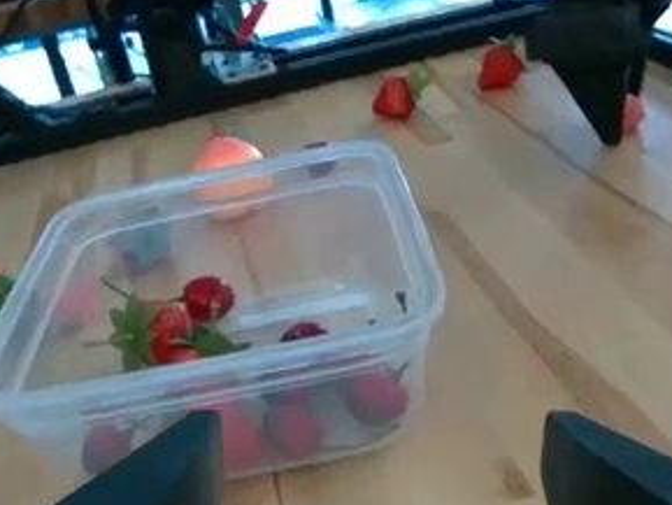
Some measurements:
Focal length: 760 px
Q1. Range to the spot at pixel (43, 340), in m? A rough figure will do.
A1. Estimated at 0.29 m.

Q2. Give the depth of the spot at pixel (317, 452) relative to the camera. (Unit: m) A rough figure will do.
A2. 0.28 m, roughly.

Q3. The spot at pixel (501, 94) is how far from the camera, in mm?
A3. The camera is 616 mm from the spot at pixel (501, 94).

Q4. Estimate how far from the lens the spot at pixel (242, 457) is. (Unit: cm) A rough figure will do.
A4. Approximately 27 cm.

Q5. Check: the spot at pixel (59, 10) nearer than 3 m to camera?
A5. yep

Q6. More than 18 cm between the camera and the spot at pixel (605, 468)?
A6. nope

